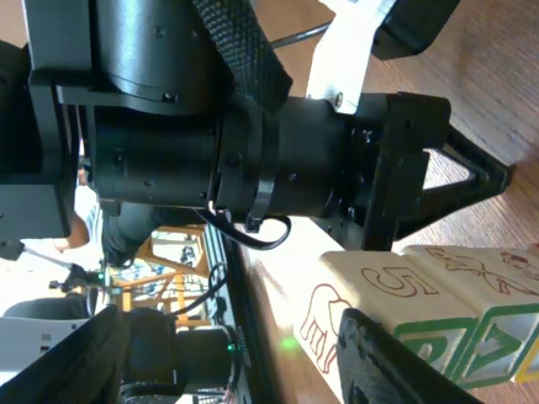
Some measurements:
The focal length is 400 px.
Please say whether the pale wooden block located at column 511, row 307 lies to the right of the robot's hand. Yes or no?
Yes.
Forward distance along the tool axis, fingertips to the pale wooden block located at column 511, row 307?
0.008 m.
